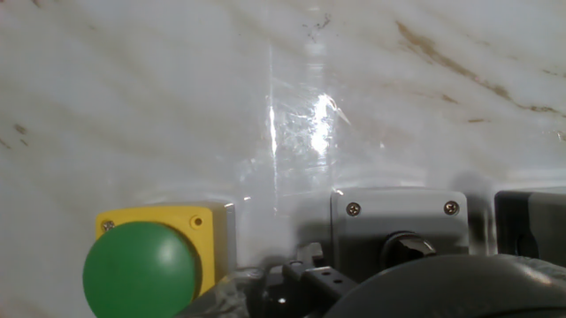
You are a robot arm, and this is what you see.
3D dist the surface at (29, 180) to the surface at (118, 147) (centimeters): 7.3
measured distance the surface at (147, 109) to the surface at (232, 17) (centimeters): 9.5
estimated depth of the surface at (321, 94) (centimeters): 29.7
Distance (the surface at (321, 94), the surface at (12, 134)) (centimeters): 23.7
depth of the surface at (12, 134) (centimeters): 30.6
